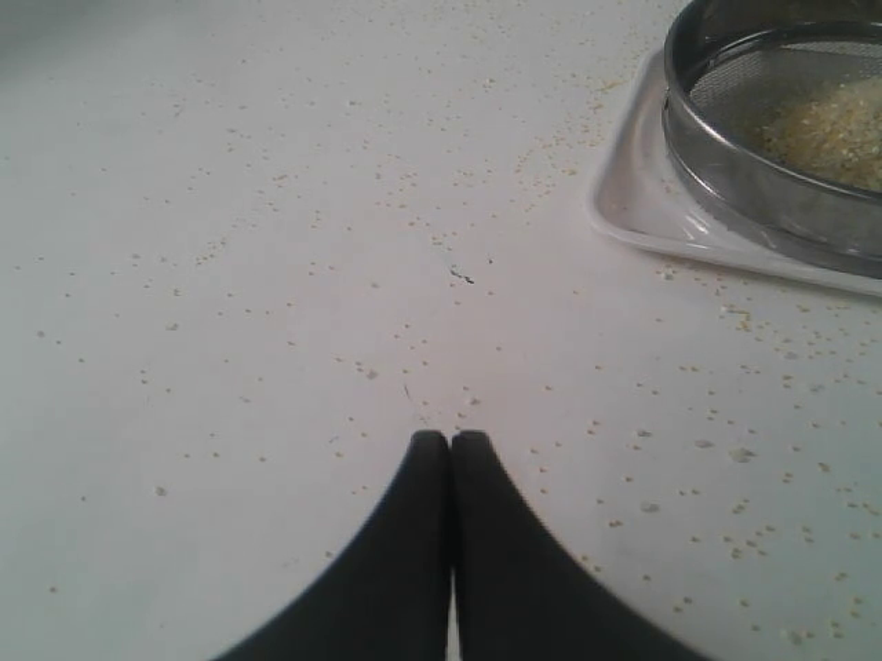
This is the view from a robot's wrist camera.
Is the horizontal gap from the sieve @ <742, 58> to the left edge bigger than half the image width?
yes
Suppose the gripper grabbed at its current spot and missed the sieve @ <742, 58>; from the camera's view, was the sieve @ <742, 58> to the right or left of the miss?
right
